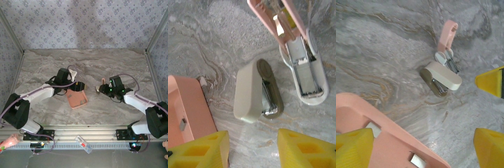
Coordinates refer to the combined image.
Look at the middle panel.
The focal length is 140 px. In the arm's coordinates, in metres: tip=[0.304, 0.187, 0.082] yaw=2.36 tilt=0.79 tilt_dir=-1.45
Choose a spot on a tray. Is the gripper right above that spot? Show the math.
Tray: at (174, 105)
Going straight down, the gripper lands at: (291, 117)
Error right in the picture ≈ -0.268 m
Error up in the picture ≈ -0.005 m, after correcting for the viewing angle (in raw pixels, the point is above the landing spot)
Picture right, in the arm's axes = (cos(yaw), sin(yaw)) = (cos(2.36), sin(2.36)) = (-0.710, 0.704)
Picture up, in the arm's axes = (-sin(yaw), cos(yaw)) = (-0.704, -0.710)
Move = error right · picture right + error up · picture up = -0.268 · (-0.710, 0.704) + (-0.005) · (-0.704, -0.710) = (0.194, -0.185) m
Target = tip + move = (0.304, 0.187) + (0.194, -0.185) = (0.498, 0.002) m
Length of the move = √(0.194² + (-0.185)²) = 0.268 m
Lined up (within 0.02 m)? 0.268 ≥ 0.02, so no
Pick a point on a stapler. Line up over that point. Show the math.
Stapler: at (307, 70)
Going straight down, the gripper lands at: (291, 117)
Error right in the picture ≈ 0.023 m
Error up in the picture ≈ 0.047 m
Picture right, in the arm's axes = (cos(yaw), sin(yaw)) = (cos(2.36), sin(2.36)) = (-0.710, 0.704)
Picture up, in the arm's axes = (-sin(yaw), cos(yaw)) = (-0.704, -0.710)
Move = error right · picture right + error up · picture up = 0.023 · (-0.710, 0.704) + 0.047 · (-0.704, -0.710) = (-0.049, -0.017) m
Target = tip + move = (0.304, 0.187) + (-0.049, -0.017) = (0.255, 0.170) m
Length of the move = √((-0.049)² + (-0.017)²) = 0.052 m
Lined up to begin with (within 0.02 m)? 0.052 ≥ 0.02, so no
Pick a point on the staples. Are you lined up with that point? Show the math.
Staples: at (182, 123)
Going straight down, the gripper lands at: (291, 117)
Error right in the picture ≈ -0.224 m
Error up in the picture ≈ -0.039 m
Picture right, in the arm's axes = (cos(yaw), sin(yaw)) = (cos(2.36), sin(2.36)) = (-0.710, 0.704)
Picture up, in the arm's axes = (-sin(yaw), cos(yaw)) = (-0.704, -0.710)
Move = error right · picture right + error up · picture up = -0.224 · (-0.710, 0.704) + (-0.039) · (-0.704, -0.710) = (0.186, -0.130) m
Target = tip + move = (0.304, 0.187) + (0.186, -0.130) = (0.490, 0.057) m
Length of the move = √(0.186² + (-0.130)²) = 0.227 m
Lined up (within 0.02 m)? 0.227 ≥ 0.02, so no
